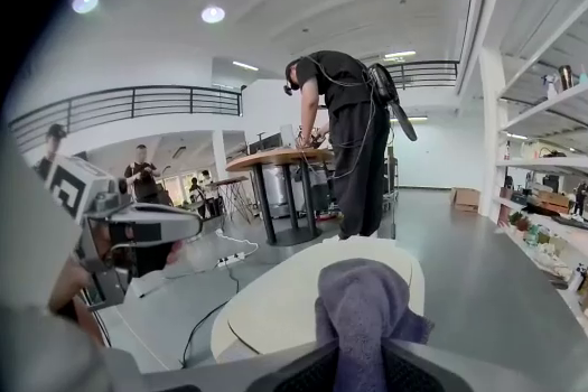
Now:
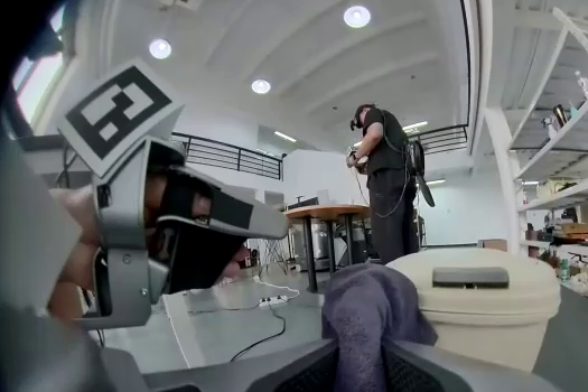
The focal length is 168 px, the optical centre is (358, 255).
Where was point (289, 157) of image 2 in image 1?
[249, 89]
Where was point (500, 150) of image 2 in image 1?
[489, 96]
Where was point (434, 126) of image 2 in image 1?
[422, 57]
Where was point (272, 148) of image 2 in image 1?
[230, 80]
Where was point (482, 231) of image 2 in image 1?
[458, 178]
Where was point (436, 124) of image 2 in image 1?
[425, 56]
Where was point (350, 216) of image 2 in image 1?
[305, 162]
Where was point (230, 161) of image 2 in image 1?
[181, 105]
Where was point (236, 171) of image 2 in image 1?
[189, 114]
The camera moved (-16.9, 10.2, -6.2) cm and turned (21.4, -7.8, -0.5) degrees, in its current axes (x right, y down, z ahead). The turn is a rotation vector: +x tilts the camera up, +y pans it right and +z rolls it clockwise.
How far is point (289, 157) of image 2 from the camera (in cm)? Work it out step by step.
In image 1: (249, 89)
Lens distortion: too large to triangulate
Depth by eye ~ 498.3 cm
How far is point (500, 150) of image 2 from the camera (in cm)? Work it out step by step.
In image 1: (489, 96)
Lens distortion: too large to triangulate
Depth by eye ~ 173.2 cm
